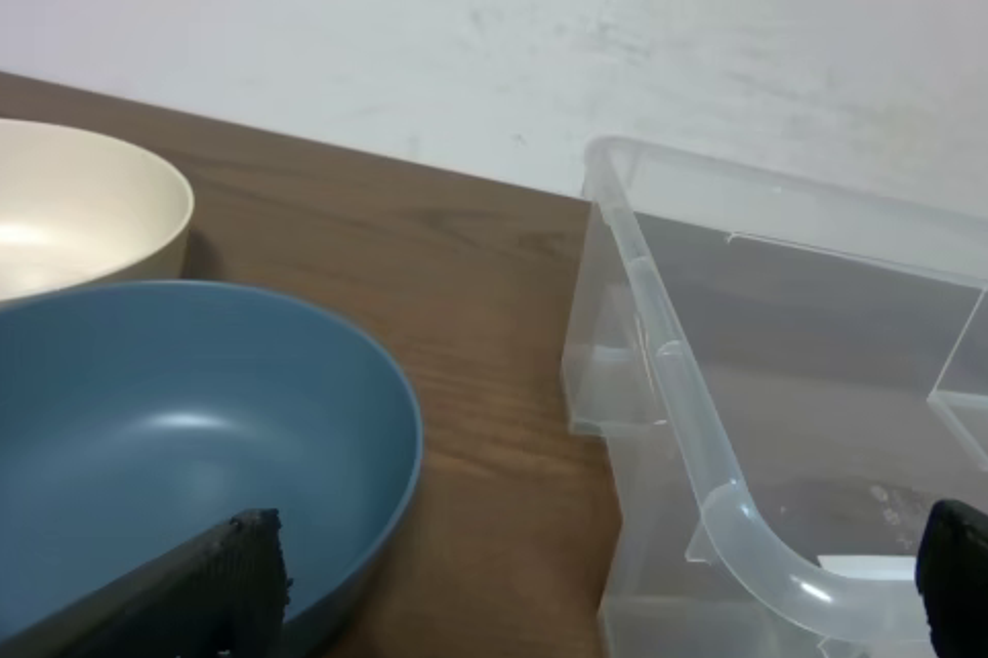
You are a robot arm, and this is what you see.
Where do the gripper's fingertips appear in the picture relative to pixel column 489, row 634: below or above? above
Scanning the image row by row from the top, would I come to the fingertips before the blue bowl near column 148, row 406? no
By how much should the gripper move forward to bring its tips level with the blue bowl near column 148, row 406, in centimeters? 15.6
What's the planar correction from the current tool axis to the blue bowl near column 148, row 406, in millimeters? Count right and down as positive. [-182, 86]
